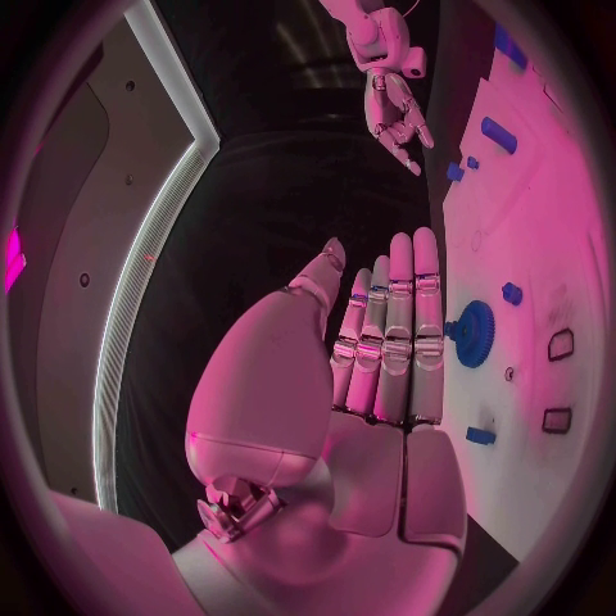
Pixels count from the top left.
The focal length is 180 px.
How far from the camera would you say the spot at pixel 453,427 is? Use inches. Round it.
That's 6 in.

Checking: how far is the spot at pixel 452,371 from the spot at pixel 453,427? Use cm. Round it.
6 cm or so.

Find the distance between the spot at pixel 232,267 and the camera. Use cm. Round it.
Estimated at 76 cm.

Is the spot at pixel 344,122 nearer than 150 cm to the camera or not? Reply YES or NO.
YES

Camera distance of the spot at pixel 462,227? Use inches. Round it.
Depth: 8 in.

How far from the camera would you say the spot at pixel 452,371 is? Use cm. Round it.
18 cm or so.

